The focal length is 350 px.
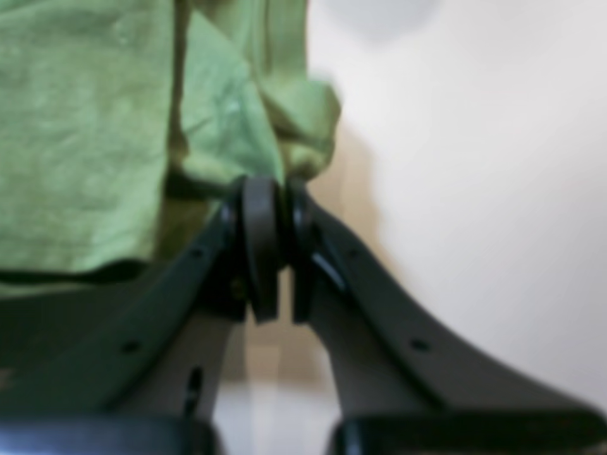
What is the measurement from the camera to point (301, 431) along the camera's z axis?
15.6cm

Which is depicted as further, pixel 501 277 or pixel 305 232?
pixel 501 277

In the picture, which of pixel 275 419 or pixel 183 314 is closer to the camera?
pixel 183 314

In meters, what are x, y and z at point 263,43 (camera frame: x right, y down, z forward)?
(-0.018, -0.084, 0.157)

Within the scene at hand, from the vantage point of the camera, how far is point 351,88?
178 millimetres

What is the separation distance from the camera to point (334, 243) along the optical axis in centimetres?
8.5

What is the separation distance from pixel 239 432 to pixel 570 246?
0.189 metres

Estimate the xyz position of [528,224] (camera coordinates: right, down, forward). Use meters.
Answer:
(0.115, -0.001, 0.186)

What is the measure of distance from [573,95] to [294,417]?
0.224m

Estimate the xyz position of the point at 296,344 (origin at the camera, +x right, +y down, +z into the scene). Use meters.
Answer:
(-0.004, 0.054, 0.160)

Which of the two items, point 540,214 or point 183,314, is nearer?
point 183,314

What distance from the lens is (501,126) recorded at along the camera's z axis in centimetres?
19.0

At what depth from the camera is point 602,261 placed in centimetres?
19.0

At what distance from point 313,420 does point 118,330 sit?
125mm

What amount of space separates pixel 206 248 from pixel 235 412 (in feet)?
0.338

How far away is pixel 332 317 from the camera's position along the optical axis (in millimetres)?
83

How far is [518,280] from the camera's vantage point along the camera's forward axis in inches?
7.15

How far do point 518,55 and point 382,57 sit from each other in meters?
0.078

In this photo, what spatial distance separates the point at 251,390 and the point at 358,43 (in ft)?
0.586

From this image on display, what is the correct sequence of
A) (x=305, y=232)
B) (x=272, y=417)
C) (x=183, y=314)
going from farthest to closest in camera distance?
(x=272, y=417), (x=305, y=232), (x=183, y=314)

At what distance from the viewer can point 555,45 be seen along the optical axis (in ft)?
0.663

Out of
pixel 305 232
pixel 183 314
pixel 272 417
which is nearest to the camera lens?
pixel 183 314

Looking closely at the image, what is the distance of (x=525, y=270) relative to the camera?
0.183 metres
